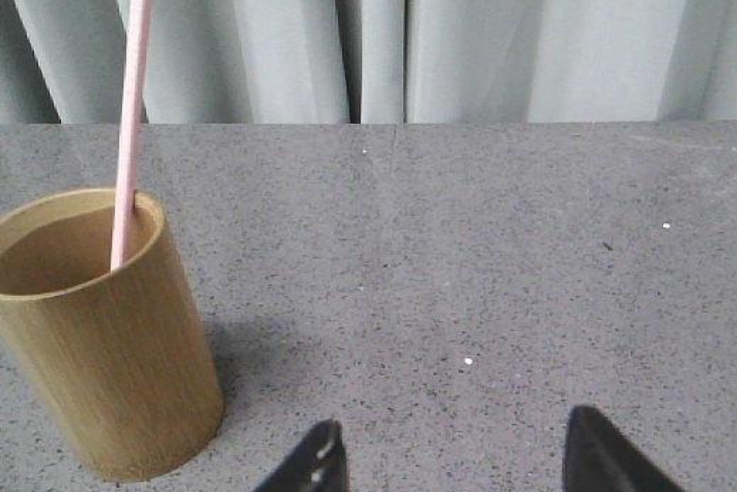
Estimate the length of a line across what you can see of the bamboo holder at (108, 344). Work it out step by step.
Physical size: about 14.6 cm
Opposite edges: (56, 195), (149, 478)
Size in the image = sqrt((149 - 56)^2 + (478 - 195)^2) = 298 px
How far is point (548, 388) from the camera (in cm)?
40.8
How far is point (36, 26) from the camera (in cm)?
61.1
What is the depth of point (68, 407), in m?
0.32
